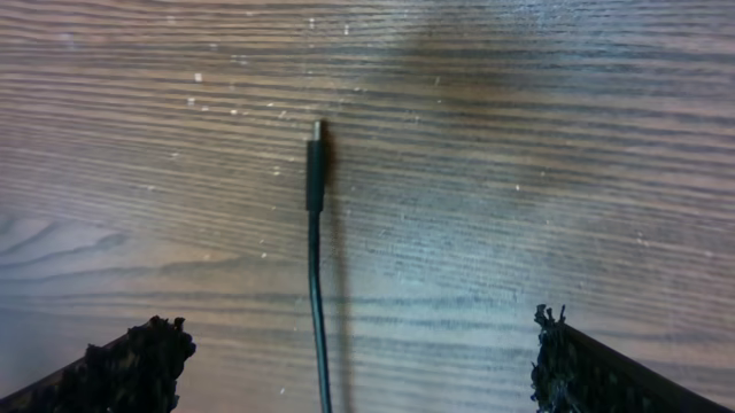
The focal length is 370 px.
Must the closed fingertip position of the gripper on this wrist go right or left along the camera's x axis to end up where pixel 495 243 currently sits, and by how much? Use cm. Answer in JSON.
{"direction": "right", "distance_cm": 5.0}

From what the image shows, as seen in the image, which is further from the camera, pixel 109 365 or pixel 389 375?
pixel 389 375

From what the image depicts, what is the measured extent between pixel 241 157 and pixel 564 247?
0.433 ft

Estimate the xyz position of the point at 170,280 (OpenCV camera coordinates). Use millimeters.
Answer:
(-103, 40, 198)

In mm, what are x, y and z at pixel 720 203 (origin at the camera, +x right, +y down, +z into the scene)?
(113, 0, 117)

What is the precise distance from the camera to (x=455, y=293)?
0.153 metres

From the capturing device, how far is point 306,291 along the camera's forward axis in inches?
6.87

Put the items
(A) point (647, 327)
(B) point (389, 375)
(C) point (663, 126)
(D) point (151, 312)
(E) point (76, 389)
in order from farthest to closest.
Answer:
1. (D) point (151, 312)
2. (B) point (389, 375)
3. (A) point (647, 327)
4. (C) point (663, 126)
5. (E) point (76, 389)

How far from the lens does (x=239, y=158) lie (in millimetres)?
159

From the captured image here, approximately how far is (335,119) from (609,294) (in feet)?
0.395

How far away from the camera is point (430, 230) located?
0.146 metres

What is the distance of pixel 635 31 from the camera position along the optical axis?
107mm

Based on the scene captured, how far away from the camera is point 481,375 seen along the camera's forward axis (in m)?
0.164

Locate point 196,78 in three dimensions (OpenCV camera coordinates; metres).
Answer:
(-0.068, -0.052, 0.151)

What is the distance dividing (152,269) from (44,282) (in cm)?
9.4

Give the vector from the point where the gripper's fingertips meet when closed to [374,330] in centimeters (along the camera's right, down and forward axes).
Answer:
(0.5, 2.3, 7.6)

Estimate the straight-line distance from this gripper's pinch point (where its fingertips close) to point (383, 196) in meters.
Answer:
0.065

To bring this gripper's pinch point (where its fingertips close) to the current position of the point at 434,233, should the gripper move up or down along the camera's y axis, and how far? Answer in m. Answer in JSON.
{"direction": "up", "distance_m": 0.024}

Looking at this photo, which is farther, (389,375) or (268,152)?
(389,375)

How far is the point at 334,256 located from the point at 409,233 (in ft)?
0.116

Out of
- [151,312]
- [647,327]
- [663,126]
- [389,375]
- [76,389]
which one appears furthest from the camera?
[151,312]

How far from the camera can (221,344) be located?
0.670 ft

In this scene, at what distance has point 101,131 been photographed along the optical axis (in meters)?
0.175

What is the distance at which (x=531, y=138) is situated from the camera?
12.5 cm

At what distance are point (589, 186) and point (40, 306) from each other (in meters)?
0.318

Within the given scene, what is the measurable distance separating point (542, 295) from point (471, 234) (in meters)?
0.037
